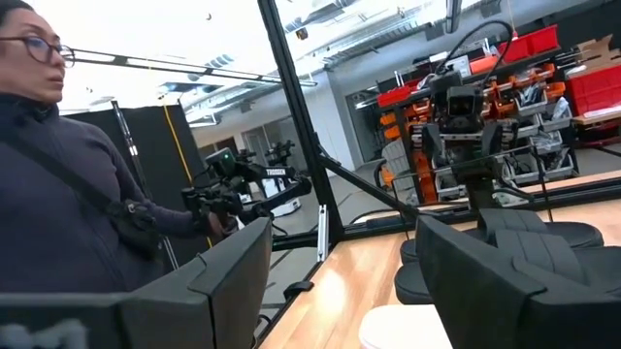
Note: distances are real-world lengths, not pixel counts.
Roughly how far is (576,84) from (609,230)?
219.9 centimetres

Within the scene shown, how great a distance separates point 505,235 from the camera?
35.2cm

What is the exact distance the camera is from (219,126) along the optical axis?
15.378ft

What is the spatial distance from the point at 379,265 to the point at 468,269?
0.573 meters

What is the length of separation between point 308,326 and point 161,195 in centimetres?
233.1

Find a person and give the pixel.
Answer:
[58,194]

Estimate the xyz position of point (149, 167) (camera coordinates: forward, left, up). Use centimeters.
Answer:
(244.7, 127.3, 7.5)

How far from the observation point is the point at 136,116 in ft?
7.993

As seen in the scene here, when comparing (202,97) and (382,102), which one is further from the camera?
(202,97)

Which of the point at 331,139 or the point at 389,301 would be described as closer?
the point at 389,301

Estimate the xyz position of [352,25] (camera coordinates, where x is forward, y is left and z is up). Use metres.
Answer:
(4.676, -0.618, 2.272)

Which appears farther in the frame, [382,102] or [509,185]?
[382,102]

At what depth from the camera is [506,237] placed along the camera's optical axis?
34.7 cm

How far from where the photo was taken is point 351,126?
4.927 meters

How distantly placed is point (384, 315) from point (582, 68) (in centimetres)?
265.1

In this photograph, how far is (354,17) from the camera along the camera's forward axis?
4.660 meters

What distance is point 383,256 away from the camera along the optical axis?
0.652m

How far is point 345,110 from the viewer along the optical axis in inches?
194.04
